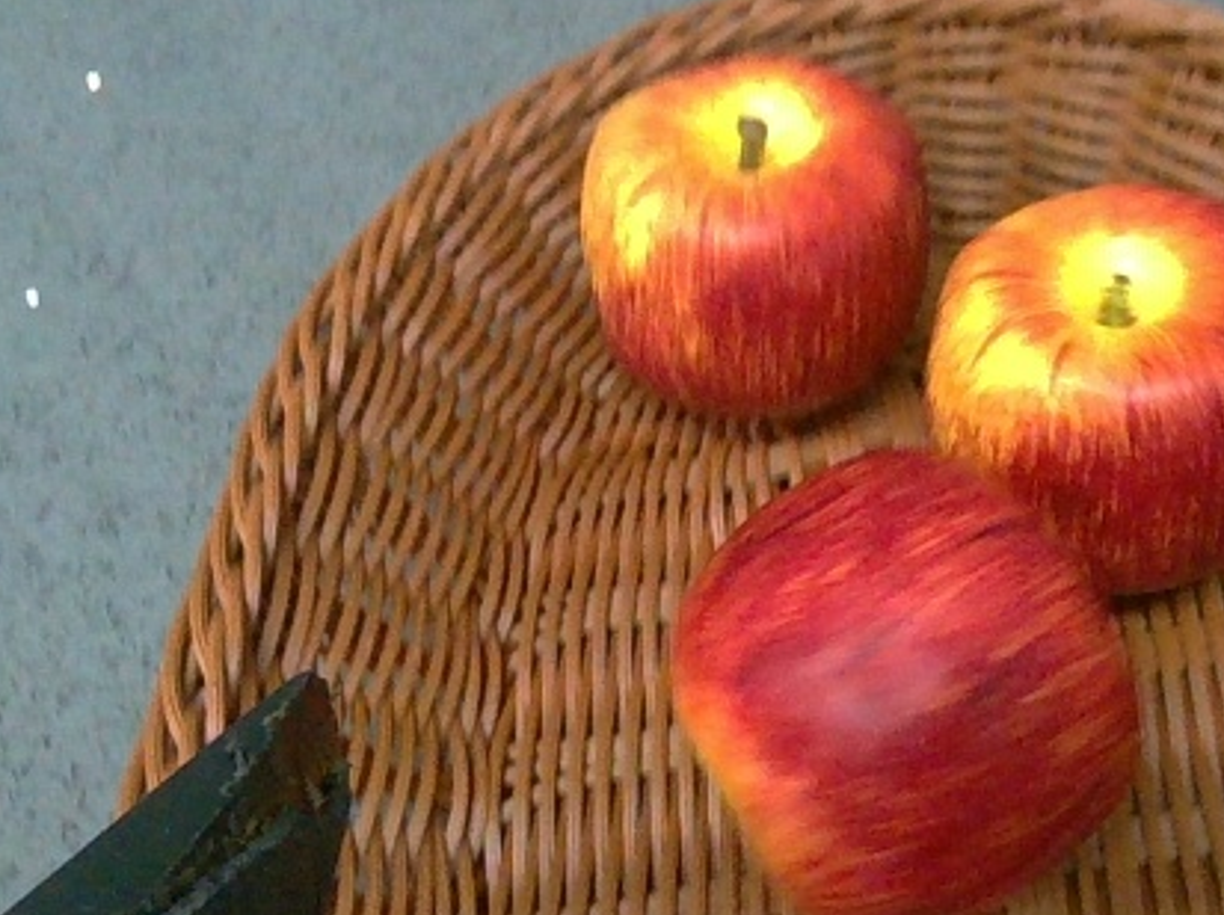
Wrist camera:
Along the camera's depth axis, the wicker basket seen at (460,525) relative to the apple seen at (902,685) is farther.
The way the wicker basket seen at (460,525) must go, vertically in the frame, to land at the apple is down.
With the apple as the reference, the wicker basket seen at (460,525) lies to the left in the picture.
